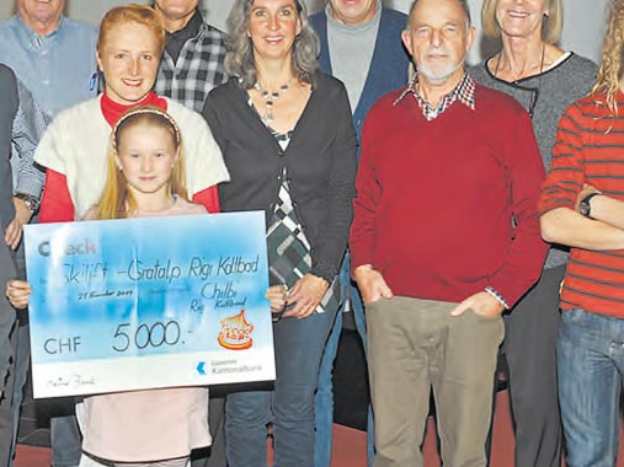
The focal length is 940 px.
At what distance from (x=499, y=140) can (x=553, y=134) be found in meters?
0.25

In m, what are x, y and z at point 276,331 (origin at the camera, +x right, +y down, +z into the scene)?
(-0.11, 0.29, 2.80)

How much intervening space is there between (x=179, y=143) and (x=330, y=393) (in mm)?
1054

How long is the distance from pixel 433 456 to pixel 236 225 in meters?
1.77

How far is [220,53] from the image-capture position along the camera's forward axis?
3.07 meters

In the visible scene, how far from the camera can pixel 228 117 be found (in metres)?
2.75

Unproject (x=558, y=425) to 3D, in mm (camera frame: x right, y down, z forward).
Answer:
(718, 563, 2824)

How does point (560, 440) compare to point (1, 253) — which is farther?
point (560, 440)

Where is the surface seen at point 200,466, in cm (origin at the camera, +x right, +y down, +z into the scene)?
(-36, 75, 304)

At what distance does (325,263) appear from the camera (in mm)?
2736

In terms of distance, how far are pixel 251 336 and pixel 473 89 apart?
2.98 feet

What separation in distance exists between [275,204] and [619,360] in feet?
3.34

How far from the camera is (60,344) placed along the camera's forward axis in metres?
2.47

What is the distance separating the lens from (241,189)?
275 centimetres

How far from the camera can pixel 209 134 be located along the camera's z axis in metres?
2.66

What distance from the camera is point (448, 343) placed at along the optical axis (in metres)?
2.58

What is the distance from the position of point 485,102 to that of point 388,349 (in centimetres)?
73

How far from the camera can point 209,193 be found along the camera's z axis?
2.65 m

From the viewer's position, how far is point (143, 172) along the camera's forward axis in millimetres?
2497
